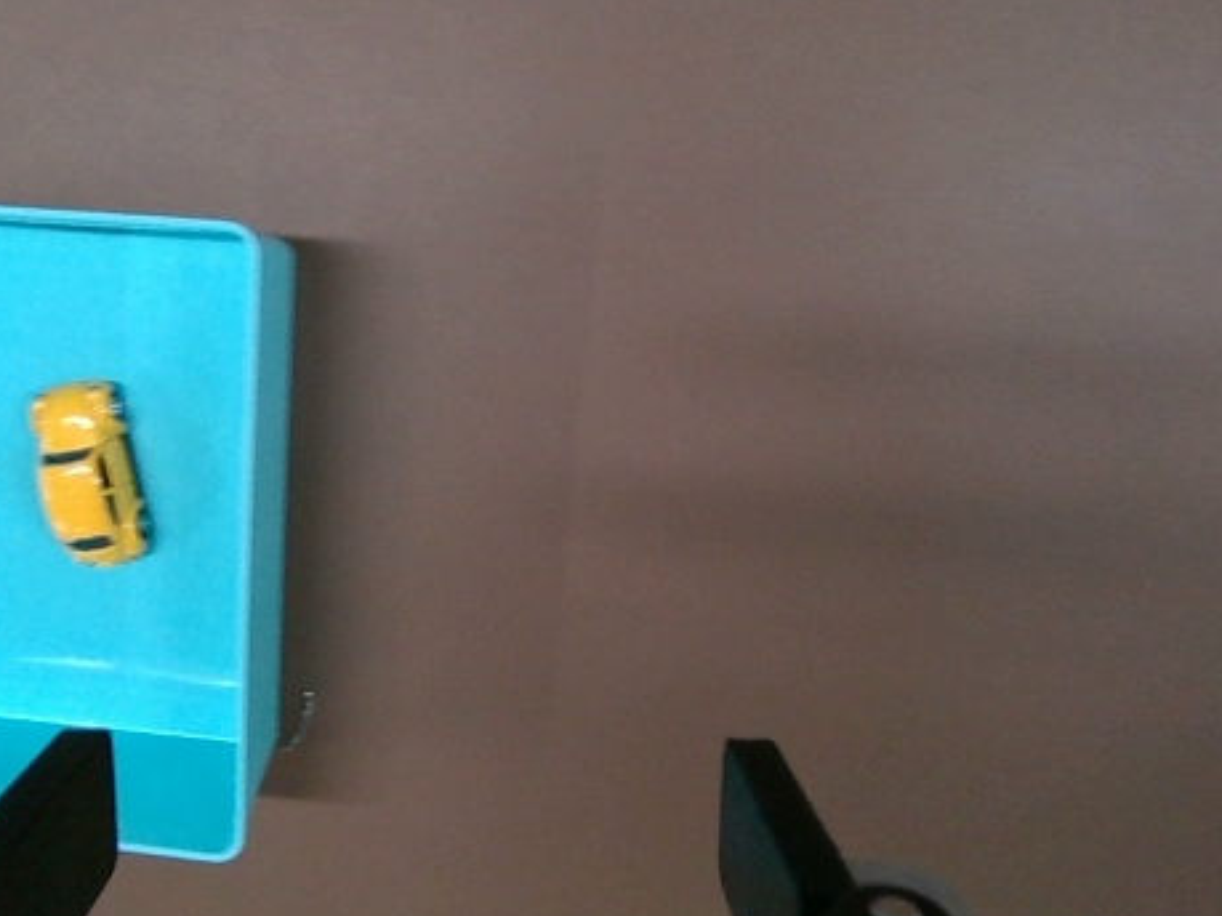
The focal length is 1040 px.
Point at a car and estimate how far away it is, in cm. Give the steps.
Pixel: (89, 477)
Endpoints: (67, 383), (108, 565)
Apparent size = sqrt((108 - 67)^2 + (565 - 383)^2) = 187 px
Physical size ≈ 10.4 cm
Depth = focal length * physical size / apparent size = 1040 * 10.4 / 187 = 57.8 cm
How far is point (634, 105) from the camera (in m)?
0.54
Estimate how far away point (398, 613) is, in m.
0.59
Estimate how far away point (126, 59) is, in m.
0.55
